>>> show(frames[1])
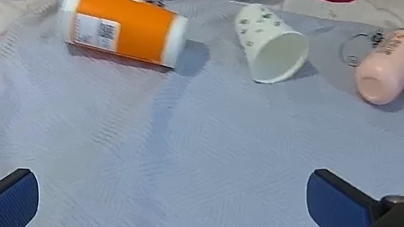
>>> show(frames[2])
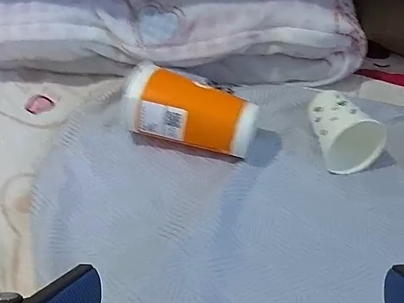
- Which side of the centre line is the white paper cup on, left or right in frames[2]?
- right
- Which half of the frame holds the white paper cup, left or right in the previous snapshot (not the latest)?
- right
